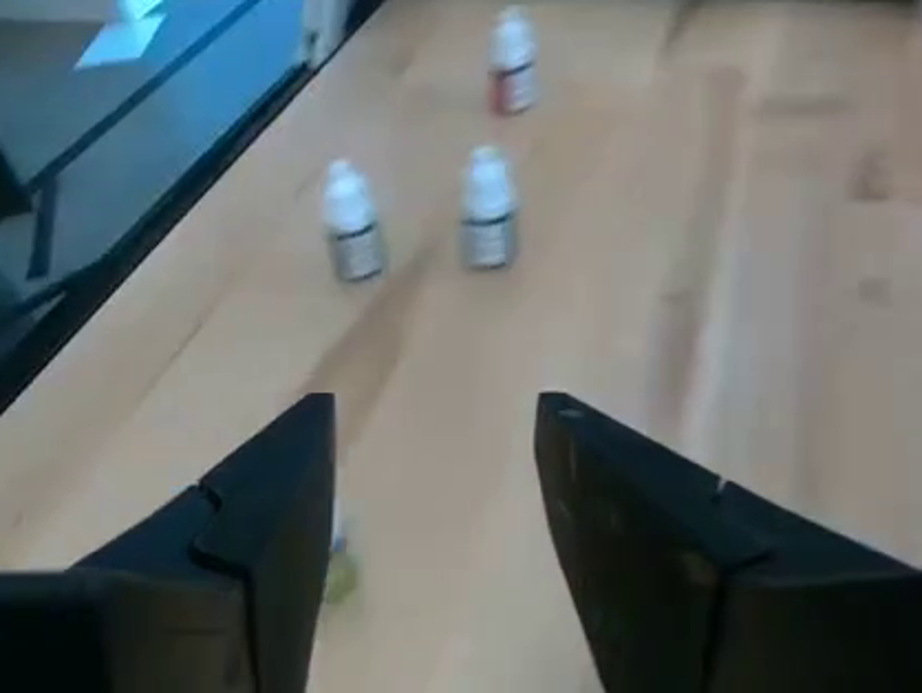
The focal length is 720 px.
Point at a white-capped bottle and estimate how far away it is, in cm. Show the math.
Pixel: (512, 40)
Opposite edges: (512, 7), (512, 113)
Size in the image = 113 - 7 = 106 px
True size ≈ 4.9 cm
Distance from the camera = focal length × true size / size in the image = 720 × 4.9 / 106 = 33.3 cm
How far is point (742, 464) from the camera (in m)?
0.20
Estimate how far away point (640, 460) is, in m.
0.08
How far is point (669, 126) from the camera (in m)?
0.33
